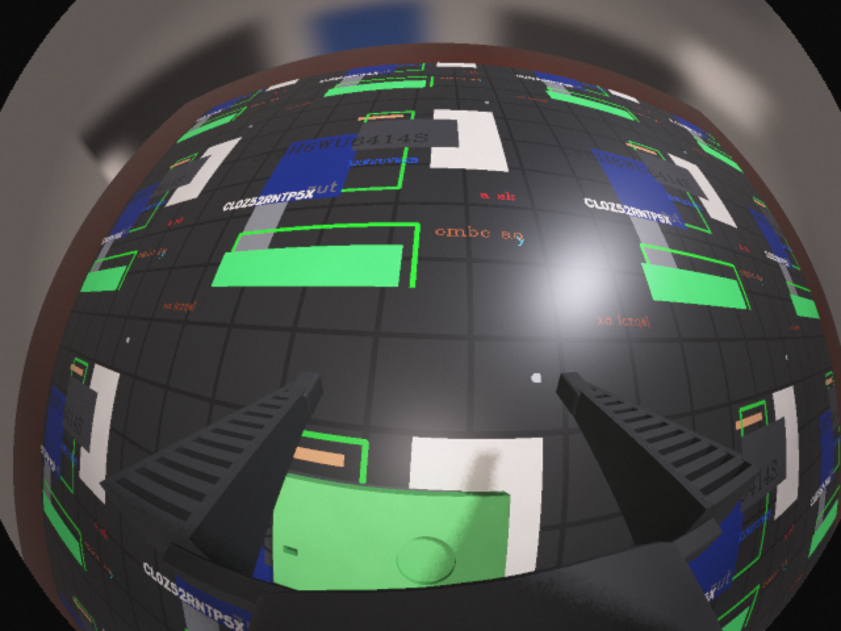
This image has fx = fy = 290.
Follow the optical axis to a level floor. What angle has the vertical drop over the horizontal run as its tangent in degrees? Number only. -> 64
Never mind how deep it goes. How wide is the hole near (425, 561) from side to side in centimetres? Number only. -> 3
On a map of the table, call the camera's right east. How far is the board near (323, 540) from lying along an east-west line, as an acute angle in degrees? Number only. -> 3
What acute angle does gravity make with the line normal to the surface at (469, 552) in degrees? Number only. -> 0
